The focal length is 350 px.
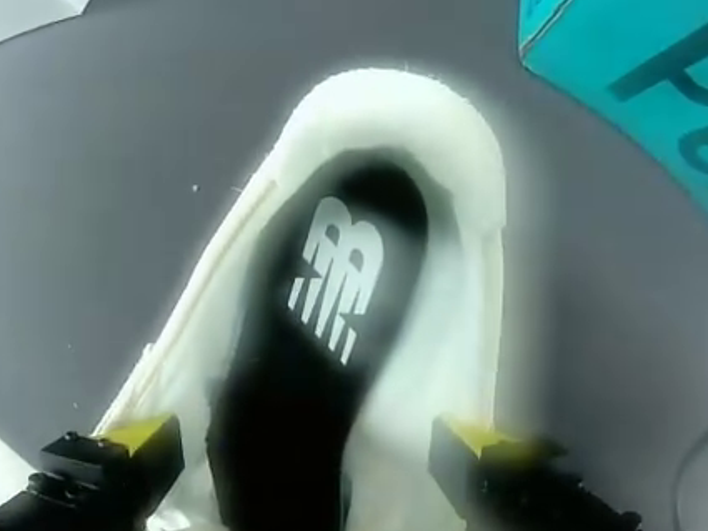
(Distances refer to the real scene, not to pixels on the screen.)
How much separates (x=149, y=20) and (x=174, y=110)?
85 mm

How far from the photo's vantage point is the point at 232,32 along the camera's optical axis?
0.541 ft

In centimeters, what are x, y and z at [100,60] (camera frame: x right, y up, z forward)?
(-16.6, 14.7, 16.4)

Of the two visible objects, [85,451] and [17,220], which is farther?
[17,220]

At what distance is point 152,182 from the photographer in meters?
0.17

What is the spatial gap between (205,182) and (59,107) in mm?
147

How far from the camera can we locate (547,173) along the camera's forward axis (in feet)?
0.56

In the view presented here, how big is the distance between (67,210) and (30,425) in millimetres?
188

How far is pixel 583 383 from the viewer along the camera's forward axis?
176 millimetres

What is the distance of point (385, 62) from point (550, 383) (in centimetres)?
20.1

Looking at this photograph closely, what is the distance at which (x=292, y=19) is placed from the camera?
165 millimetres

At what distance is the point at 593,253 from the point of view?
0.17 meters

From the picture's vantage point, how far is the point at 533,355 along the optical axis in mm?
175

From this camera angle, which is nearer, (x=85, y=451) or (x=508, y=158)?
(x=85, y=451)

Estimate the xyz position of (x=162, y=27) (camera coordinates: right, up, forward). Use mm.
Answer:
(-116, 159, 164)

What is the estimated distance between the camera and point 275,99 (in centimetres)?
16.7

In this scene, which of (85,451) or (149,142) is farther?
(149,142)
